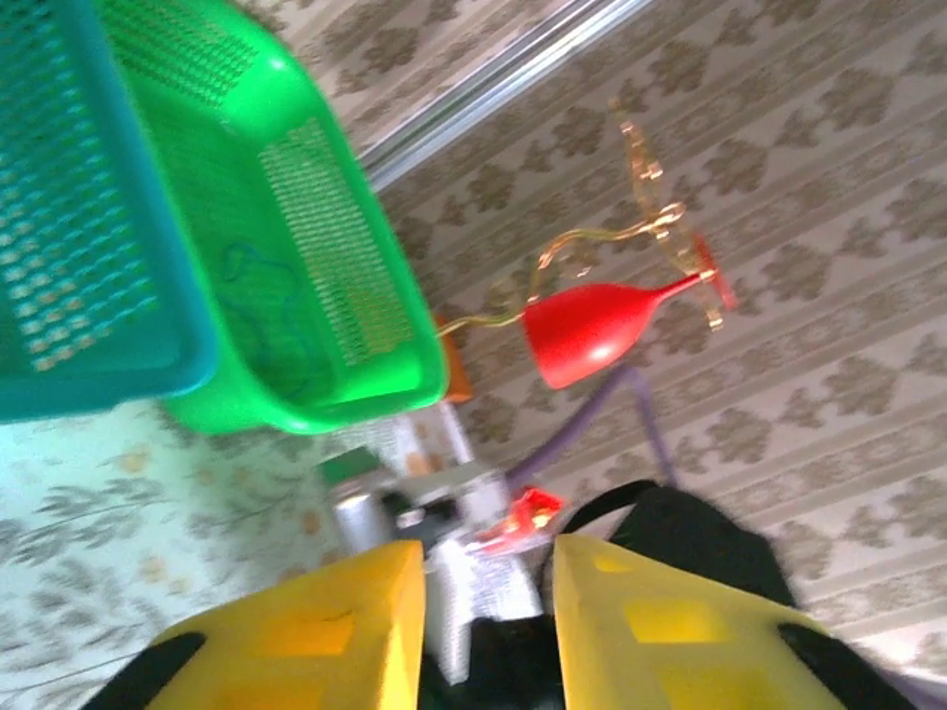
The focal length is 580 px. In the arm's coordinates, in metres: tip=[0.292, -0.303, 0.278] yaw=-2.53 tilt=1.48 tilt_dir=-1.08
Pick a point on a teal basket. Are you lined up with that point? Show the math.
Teal basket: pixel (107, 326)
Spot straight below the gripper: left of the picture
Error right in the picture ≈ -0.053 m (measured in the arm's xy plane; from this camera angle, the point appears right of the landing spot)
Error up in the picture ≈ 0.189 m
Picture right, in the arm's axes = (cos(yaw), sin(yaw)) = (cos(-2.53), sin(-2.53)) = (-0.819, -0.574)
Picture up, in the arm's axes = (-sin(yaw), cos(yaw)) = (0.574, -0.819)
Move = error right · picture right + error up · picture up = -0.053 · (-0.819, -0.574) + 0.189 · (0.574, -0.819) = (0.152, -0.124) m
Target = tip + move = (0.292, -0.303) + (0.152, -0.124) = (0.444, -0.427) m
Distance to move = √(0.152² + (-0.124)²) = 0.196 m
Lined up (within 0.02 m)? 0.196 ≥ 0.02, so no
